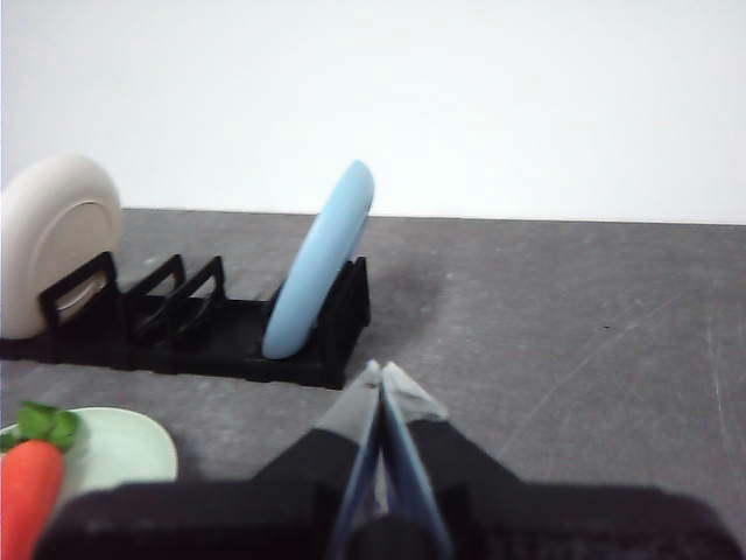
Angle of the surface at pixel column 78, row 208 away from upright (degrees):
23
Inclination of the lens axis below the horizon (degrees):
29
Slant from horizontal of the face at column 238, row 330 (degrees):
0
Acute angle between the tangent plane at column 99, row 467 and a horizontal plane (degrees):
6
